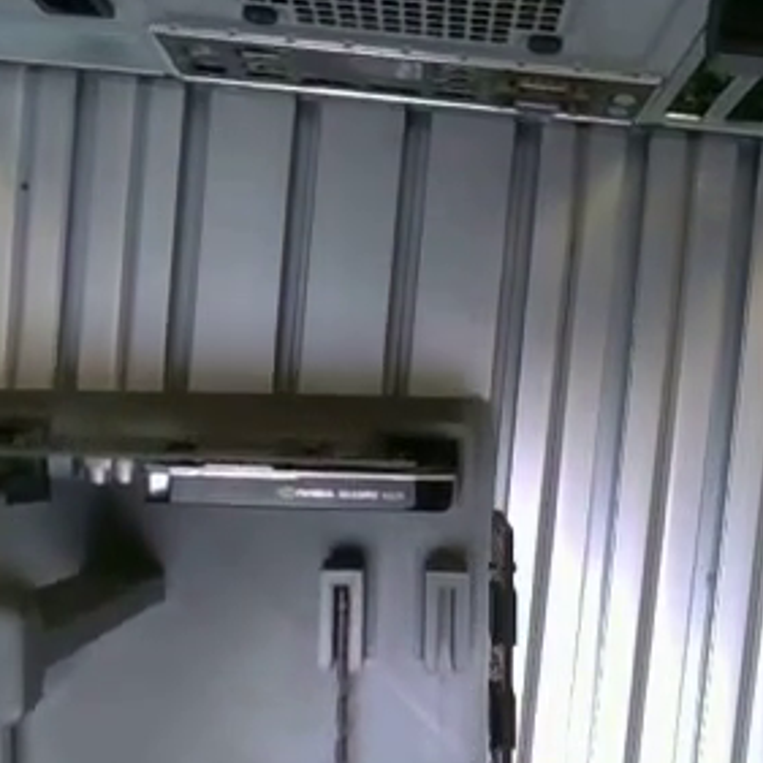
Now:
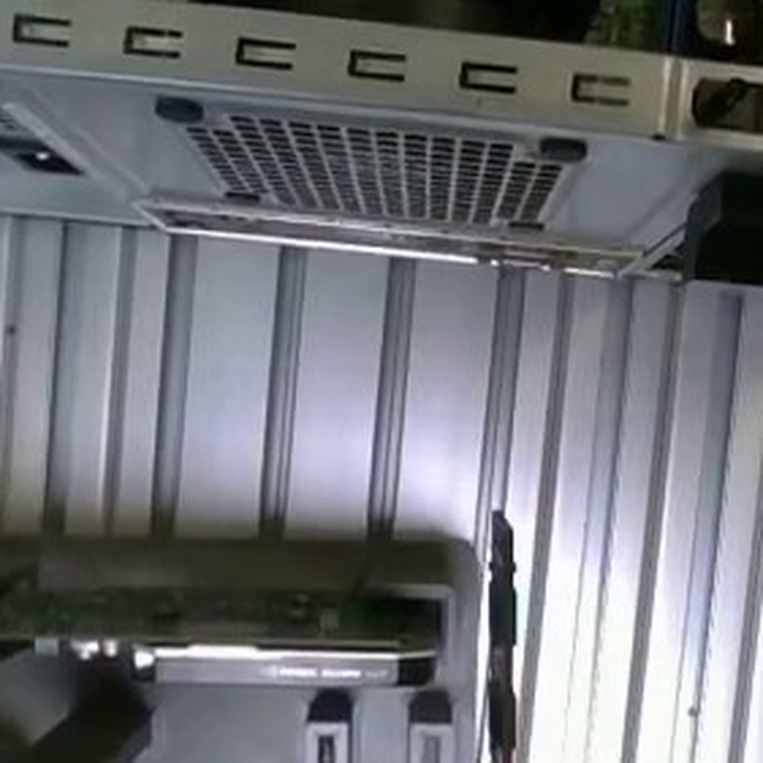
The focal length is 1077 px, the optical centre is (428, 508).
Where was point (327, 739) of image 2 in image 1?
[342, 588]
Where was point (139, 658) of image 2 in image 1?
[154, 480]
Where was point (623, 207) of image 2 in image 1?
[645, 2]
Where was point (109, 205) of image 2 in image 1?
[124, 51]
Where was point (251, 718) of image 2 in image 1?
[264, 570]
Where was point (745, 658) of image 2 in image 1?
out of view
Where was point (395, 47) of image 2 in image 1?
out of view
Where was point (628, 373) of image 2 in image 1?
[645, 226]
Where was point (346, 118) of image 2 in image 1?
out of view
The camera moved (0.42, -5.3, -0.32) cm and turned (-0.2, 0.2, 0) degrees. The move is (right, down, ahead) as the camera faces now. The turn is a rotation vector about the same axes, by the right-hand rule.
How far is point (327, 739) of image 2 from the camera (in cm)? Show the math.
Match in image 1: (342, 588)
Lens distortion: small
Without the rotation = (342, 588) rotated by (0.2, -0.2, 0) degrees = (338, 584)
Shift in y = 584 - 739 = -155 px
Pixels from centre = 584 - 508 = 76 px
Depth = (focal length * move down - pixels from centre * move ahead) / shift = (1077 * (-5.3) - 76 * (-0.32)) / (-155) = (-5708.1 - (-24.32)) / (-155) = -5683.78 / (-155) = 36.7 cm
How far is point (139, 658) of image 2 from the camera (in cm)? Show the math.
Match in image 1: (154, 480)
Lens distortion: small
Without the rotation = (154, 480) rotated by (0.2, -0.2, 0) degrees = (150, 476)
Shift in y = 476 - 658 = -182 px
Pixels from centre = 476 - 508 = -32 px
Depth = (focal length * move down - pixels from centre * move ahead) / shift = (1077 * (-5.3) - (-32) * (-0.32)) / (-182) = (-5708.1 - 10.24) / (-182) = -5718.34 / (-182) = 31.4 cm
